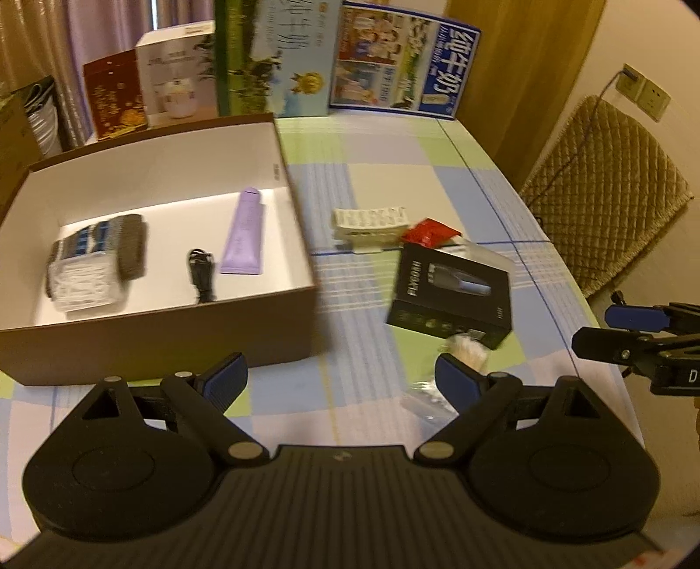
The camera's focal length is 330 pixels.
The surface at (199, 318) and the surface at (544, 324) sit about 37.9 cm from each other.
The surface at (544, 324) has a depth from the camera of 35.1 cm.
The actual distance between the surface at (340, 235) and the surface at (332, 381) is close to 15.5 cm.
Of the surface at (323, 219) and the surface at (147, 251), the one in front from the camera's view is the surface at (147, 251).
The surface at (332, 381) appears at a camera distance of 28.6 cm.
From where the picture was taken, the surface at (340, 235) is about 35.2 cm away.
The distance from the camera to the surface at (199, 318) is 19.1 cm.
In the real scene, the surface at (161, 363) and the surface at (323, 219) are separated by 25.5 cm, point to point.
